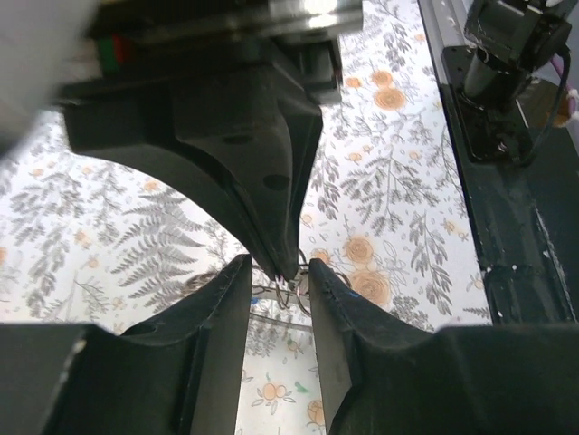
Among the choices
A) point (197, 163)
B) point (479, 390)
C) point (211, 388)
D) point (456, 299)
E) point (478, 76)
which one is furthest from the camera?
point (478, 76)

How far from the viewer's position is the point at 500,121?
418 millimetres

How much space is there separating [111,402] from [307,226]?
1.142 feet

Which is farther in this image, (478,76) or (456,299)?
(478,76)

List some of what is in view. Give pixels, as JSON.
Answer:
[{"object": "rings", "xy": [288, 294]}]

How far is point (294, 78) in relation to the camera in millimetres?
91

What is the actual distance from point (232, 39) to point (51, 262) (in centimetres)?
41.0

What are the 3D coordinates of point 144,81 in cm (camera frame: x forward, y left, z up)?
(7.2, 2.8, 2.8)

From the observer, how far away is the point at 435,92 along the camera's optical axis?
0.458 meters

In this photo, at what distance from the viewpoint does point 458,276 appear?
338 millimetres

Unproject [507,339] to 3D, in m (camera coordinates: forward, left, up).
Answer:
(0.033, -0.021, -0.011)

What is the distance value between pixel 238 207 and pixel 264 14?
66 mm

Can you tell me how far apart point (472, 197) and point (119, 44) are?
39.0 cm

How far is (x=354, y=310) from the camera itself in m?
0.088

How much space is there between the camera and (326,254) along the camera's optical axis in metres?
0.362

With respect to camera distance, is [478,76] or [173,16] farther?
[478,76]

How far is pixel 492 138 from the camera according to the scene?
407 millimetres

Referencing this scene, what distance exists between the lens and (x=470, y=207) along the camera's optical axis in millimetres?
373
